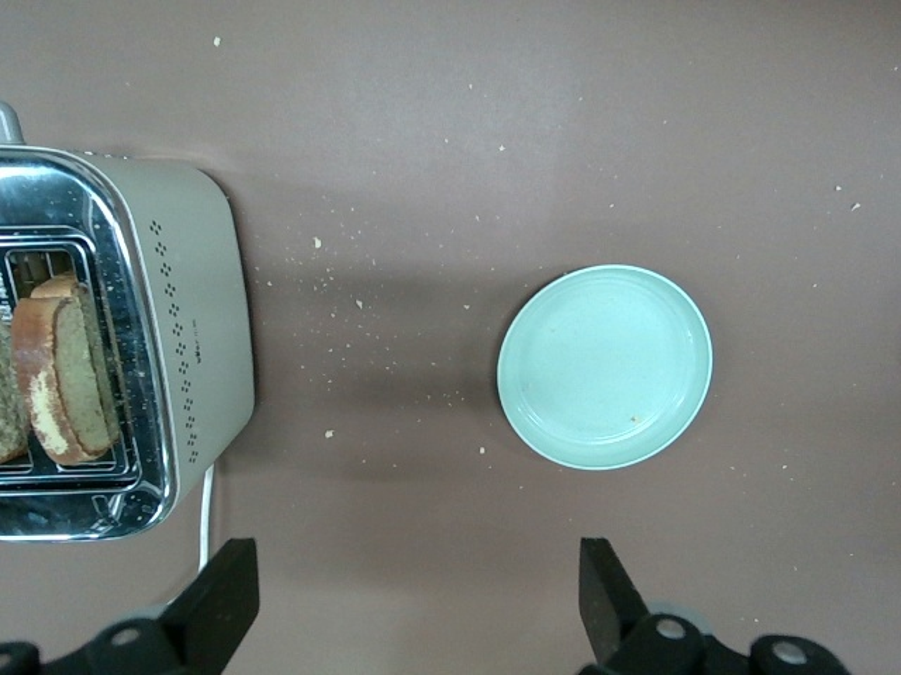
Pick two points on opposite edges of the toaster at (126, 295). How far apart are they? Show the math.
Real span ≈ 24.6 cm
Opposite edges: (126, 158), (126, 535)
Apparent span = 535 - 158 = 377 px
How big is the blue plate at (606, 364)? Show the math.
Real span ≈ 19.9 cm
Opposite edges: (499, 367), (711, 367)
Apparent span = 711 - 499 = 212 px
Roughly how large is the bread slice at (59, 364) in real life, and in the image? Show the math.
Real span ≈ 10.0 cm
Opposite edges: (43, 286), (81, 462)
Apparent span = √((81 - 43)² + (462 - 286)²) = 180 px
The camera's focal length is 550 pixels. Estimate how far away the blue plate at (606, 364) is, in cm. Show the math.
Distance from the camera = focal length × real span / apparent span = 550 × 19.9 / 212 = 51.6 cm
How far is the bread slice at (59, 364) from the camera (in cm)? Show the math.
Distance from the camera = focal length × real span / apparent span = 550 × 10.0 / 180 = 30.6 cm
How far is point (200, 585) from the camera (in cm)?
12.3
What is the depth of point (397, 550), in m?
0.57
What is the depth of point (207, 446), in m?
0.41
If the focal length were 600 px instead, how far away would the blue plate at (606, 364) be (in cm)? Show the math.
Distance from the camera = focal length × real span / apparent span = 600 × 19.9 / 212 = 56.3 cm
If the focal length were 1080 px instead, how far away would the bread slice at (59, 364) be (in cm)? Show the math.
Distance from the camera = focal length × real span / apparent span = 1080 × 10.0 / 180 = 60.0 cm
